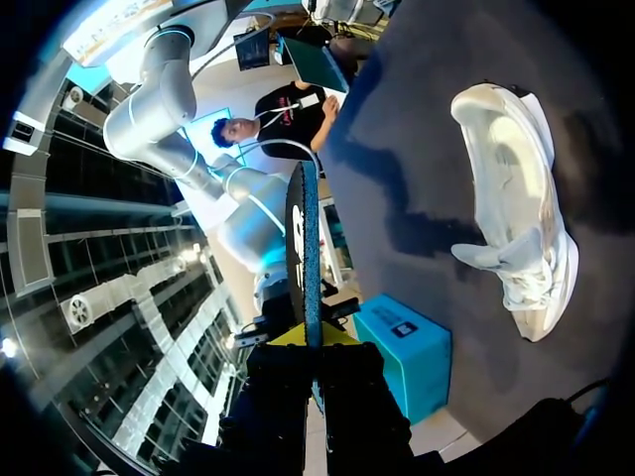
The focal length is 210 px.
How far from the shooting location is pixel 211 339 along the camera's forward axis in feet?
17.739

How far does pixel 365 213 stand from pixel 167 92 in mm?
645

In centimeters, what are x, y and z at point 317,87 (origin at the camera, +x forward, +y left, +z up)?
(105.3, -0.7, 97.1)

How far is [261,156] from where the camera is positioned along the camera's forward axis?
78.35 inches

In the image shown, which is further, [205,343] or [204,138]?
[205,343]

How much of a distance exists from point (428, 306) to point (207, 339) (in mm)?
6484

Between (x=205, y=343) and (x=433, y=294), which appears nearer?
(x=433, y=294)

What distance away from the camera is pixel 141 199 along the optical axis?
3913mm

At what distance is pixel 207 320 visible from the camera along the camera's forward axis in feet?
18.123

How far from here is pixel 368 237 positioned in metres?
0.722

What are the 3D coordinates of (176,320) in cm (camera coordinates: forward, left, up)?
(424.2, 358.6, -200.4)

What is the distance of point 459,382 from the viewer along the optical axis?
34.0 cm

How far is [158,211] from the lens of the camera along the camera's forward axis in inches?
171.97

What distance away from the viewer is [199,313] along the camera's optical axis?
5.188m

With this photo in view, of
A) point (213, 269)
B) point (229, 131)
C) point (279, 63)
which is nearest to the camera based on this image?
point (229, 131)

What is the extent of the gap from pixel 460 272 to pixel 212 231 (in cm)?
237.0

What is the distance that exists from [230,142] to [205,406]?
19.603ft

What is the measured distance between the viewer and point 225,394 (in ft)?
15.557

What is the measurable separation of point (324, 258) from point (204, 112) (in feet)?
6.916

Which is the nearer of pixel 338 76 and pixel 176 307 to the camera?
pixel 338 76

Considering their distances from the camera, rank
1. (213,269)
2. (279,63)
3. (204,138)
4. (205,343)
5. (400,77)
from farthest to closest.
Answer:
(213,269), (205,343), (279,63), (204,138), (400,77)

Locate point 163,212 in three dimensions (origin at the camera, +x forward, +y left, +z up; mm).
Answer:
(4604, 4184, 823)

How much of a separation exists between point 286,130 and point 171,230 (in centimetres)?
568.1
